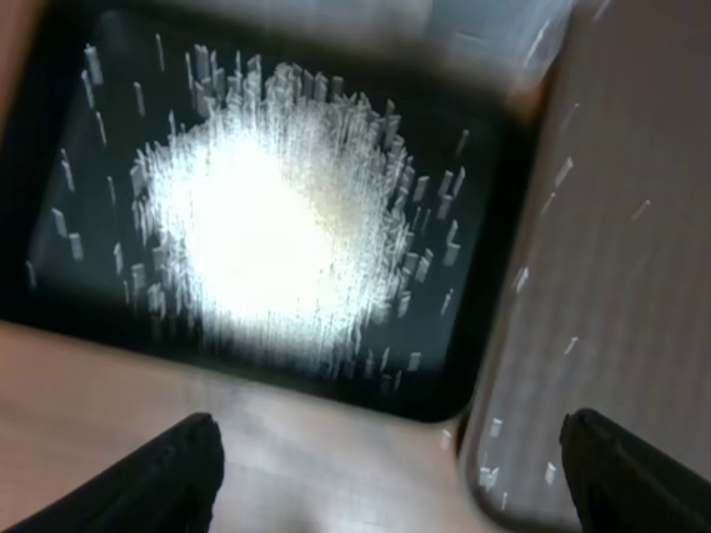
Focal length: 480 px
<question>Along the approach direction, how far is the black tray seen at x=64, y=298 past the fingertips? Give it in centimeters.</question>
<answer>About 16.4cm</answer>
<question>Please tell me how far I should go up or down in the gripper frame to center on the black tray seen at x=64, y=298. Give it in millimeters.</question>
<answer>63mm down</answer>
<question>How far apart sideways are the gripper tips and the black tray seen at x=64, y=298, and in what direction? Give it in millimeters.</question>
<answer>184mm left</answer>
